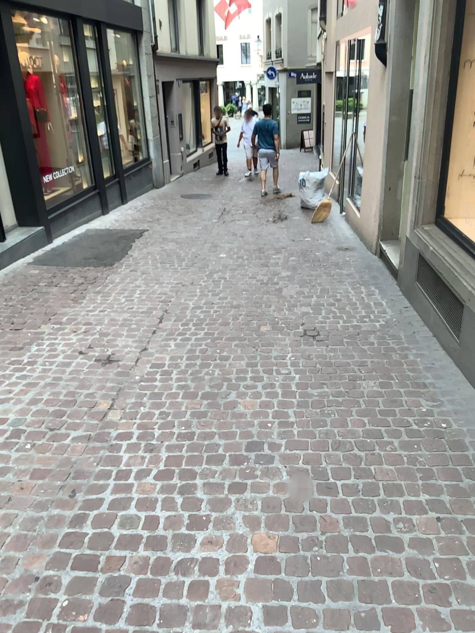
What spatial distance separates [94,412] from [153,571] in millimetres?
1263

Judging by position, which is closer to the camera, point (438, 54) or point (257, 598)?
point (257, 598)

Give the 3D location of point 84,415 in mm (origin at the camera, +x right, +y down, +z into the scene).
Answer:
(-872, 606, 3031)

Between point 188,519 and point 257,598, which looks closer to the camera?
point 257,598

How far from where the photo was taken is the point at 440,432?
105 inches

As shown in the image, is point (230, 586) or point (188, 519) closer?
point (230, 586)

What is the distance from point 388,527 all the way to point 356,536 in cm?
14

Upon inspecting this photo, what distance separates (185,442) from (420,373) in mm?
1555

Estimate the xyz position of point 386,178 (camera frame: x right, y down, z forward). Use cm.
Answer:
(139, -122, 492)

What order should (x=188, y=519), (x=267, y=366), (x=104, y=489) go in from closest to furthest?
(x=188, y=519) < (x=104, y=489) < (x=267, y=366)

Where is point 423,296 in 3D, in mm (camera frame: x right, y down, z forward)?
(1364, -94, 3873)

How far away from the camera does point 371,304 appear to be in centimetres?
457

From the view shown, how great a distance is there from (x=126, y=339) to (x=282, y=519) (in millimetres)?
2249

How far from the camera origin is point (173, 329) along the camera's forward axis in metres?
4.24

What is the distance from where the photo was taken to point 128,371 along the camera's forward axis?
11.7ft

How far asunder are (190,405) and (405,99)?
10.3ft

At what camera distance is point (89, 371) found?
11.7 feet

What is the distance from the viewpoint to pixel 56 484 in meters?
2.46

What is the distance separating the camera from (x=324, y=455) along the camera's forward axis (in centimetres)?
257

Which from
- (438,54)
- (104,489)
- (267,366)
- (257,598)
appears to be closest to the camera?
(257,598)

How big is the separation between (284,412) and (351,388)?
1.60 ft

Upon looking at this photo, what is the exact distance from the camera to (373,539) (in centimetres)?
205

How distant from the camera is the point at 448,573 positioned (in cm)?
188
